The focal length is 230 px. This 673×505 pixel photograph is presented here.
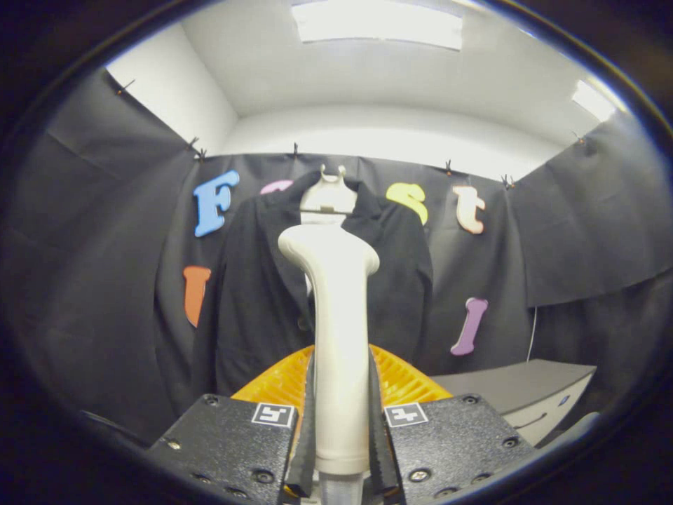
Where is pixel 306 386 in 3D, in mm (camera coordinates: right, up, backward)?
(-16, -74, -90)

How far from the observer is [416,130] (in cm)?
142.0

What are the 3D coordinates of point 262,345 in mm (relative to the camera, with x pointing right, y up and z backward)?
(-126, -178, -336)

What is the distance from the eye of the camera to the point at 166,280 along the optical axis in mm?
759

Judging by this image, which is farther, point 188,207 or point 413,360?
point 188,207

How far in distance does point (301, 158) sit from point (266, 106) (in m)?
1.386

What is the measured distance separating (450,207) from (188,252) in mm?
1258

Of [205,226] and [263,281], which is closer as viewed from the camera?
[263,281]

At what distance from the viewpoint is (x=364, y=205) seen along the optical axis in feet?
1.498

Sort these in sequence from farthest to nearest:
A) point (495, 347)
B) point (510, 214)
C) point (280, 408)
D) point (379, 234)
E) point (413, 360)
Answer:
point (510, 214)
point (495, 347)
point (379, 234)
point (413, 360)
point (280, 408)

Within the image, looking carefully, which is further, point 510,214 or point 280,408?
point 510,214

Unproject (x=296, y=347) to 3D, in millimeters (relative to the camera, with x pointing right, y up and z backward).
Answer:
(-66, -177, -336)

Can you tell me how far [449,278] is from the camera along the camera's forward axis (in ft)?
2.863

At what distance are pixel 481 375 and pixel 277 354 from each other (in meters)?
0.604

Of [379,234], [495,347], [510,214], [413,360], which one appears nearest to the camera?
[413,360]

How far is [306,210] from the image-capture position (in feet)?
1.522

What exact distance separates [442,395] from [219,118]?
243.9 cm

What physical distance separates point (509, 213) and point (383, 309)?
109.5 centimetres

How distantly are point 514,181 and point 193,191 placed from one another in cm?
182.7

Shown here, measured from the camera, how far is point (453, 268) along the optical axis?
0.881m

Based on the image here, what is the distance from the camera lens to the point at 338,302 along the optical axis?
0.130 meters

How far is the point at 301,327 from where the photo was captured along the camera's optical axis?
34.8 cm

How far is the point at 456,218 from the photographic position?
3.139 feet
